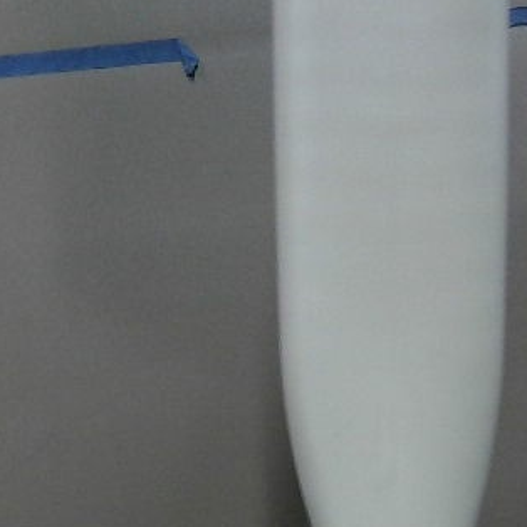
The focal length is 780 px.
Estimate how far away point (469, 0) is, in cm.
12.5
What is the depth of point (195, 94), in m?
0.34
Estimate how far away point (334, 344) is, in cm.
12.6
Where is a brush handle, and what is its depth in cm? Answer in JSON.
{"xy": [391, 7], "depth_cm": 12.3}
